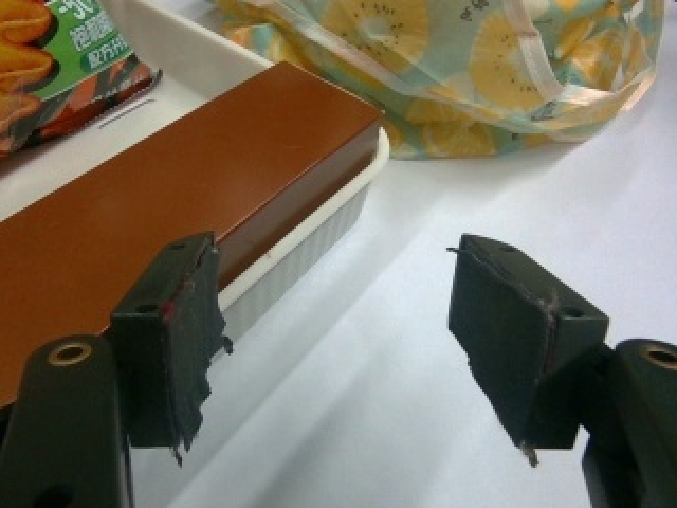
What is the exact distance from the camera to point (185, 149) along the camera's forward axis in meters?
0.139

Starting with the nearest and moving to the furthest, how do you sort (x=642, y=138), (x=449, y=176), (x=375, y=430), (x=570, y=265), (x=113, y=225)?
(x=113, y=225)
(x=375, y=430)
(x=570, y=265)
(x=449, y=176)
(x=642, y=138)

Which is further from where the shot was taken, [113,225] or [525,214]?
[525,214]

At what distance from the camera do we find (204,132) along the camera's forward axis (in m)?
0.145

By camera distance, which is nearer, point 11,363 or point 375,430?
point 11,363

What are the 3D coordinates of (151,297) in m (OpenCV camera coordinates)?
(-0.030, 0.007, 0.070)

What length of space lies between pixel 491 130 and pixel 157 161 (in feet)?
0.549

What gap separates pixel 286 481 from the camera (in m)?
0.140

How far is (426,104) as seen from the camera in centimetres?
21.3

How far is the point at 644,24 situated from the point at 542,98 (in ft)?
0.387

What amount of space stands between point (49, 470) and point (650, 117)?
35.1 centimetres

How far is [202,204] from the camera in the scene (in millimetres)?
126

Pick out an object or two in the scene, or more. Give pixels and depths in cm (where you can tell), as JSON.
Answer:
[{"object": "white tray", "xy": [312, 248]}, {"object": "long brown box", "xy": [89, 244], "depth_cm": 11.2}]

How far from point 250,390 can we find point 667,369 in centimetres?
12.0

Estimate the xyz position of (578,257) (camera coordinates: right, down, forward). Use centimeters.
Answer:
(10.7, 0.1, 21.8)

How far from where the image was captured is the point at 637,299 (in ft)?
0.684

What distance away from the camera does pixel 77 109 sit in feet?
0.655

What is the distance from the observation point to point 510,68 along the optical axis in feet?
0.582
